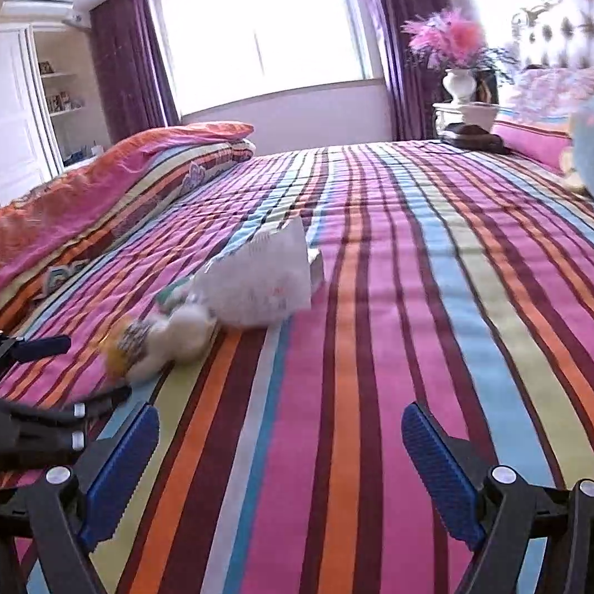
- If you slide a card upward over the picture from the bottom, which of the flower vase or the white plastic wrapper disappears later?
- The flower vase
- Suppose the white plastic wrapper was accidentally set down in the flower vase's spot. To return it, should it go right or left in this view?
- Left
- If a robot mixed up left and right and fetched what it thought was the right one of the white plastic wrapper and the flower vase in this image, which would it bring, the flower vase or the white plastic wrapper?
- The white plastic wrapper
